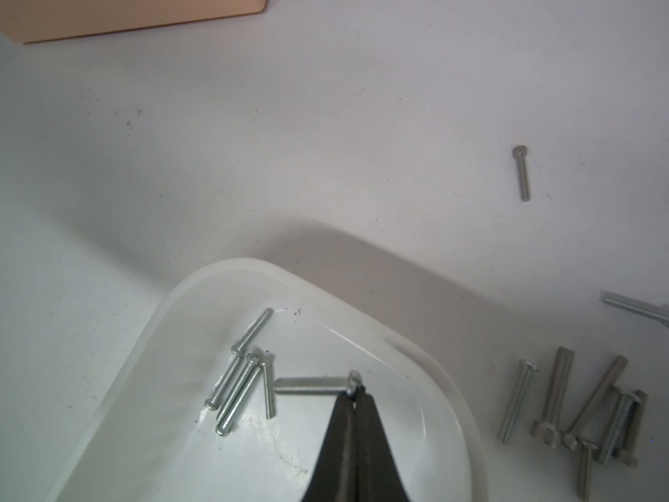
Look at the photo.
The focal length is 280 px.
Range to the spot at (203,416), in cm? about 18.8 centimetres
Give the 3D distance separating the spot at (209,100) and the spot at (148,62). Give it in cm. about 9.5 centimetres
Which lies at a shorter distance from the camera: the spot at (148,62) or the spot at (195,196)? the spot at (195,196)
